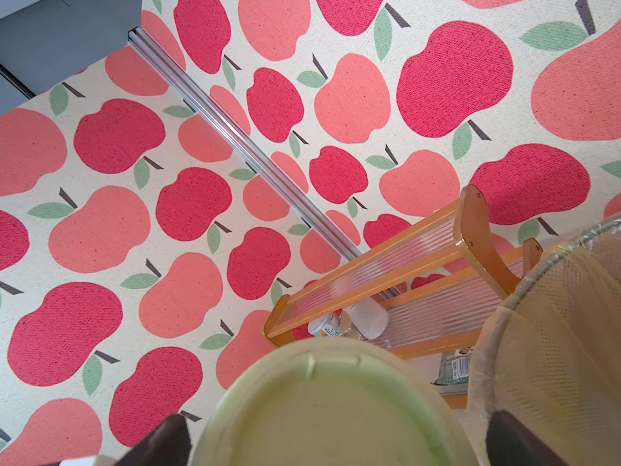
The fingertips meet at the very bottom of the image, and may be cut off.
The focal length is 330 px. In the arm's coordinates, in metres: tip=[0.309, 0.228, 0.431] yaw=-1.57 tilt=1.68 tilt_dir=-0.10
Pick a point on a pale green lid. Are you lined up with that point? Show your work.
Pale green lid: pixel (335, 459)
Where the gripper would land if lowered straight down: (335, 432)
Offset right in the image ≈ -0.002 m
Offset up in the image ≈ -0.006 m
Image right, in the arm's axes = (cos(yaw), sin(yaw)) = (cos(-1.57), sin(-1.57)) = (0.001, -1.000)
Image up, in the arm's axes = (-sin(yaw), cos(yaw)) = (1.000, 0.001)
Move = offset right × image right + offset up × image up = -0.002 × (0.001, -1.000) + (-0.006) × (1.000, 0.001) = (-0.006, 0.002) m
Goal = tip + move = (0.309, 0.228) + (-0.006, 0.002) = (0.303, 0.230) m
Length of the move = √((-0.006)² + 0.002²) = 0.006 m
Lined up (within 0.02 m)? 0.006 < 0.02, so yes
